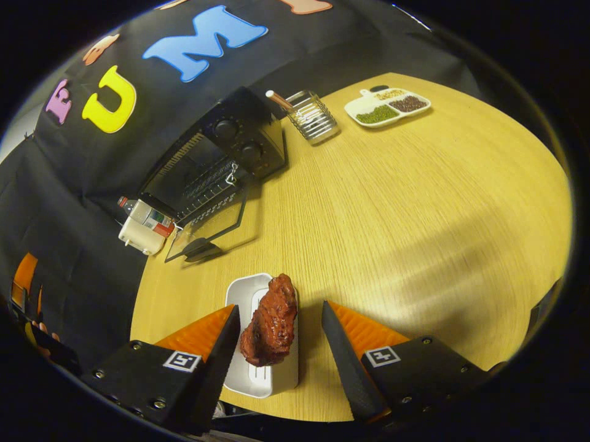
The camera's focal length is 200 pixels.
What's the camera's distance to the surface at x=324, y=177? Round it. 11in.
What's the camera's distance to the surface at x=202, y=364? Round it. 2in.
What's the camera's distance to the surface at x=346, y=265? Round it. 8in.
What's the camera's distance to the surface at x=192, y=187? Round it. 19in.
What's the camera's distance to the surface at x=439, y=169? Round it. 7in.
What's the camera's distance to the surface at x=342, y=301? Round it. 7in.
